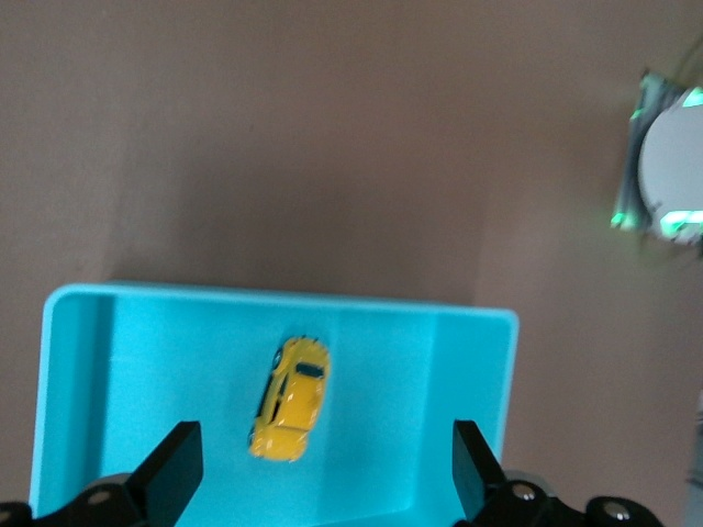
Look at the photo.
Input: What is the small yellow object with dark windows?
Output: It is a toy car.
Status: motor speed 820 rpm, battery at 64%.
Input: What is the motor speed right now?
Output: The motor speed is 820 rpm.
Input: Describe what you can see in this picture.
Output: A small toy car sits in a blue plastic bin on a brown surface, with black gripper fingers at the bottom edge and a rounded grey device with green lights at the right.
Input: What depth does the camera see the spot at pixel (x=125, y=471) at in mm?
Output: 330 mm
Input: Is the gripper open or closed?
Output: The gripper is open.
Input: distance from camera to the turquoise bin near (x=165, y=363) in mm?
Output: 334 mm
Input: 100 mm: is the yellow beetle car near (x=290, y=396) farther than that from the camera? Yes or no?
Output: Yes
